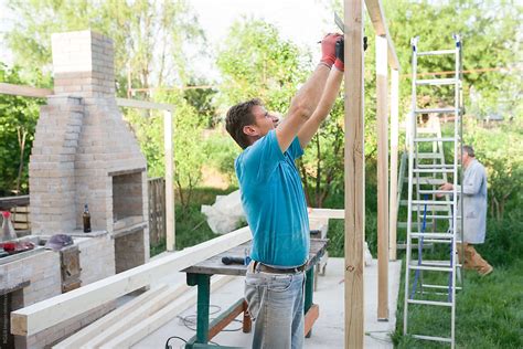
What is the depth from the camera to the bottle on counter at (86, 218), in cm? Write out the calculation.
Opposite edges: (86, 203), (87, 233)
Physical size across the view ≈ 31.0 cm
Size in pixels = √((87 - 86)² + (233 - 203)²) = 30 px
Focal length ≈ 540 px
Depth = focal length × physical size / size in pixels = 540 × 31.0 / 30 = 558.0 cm
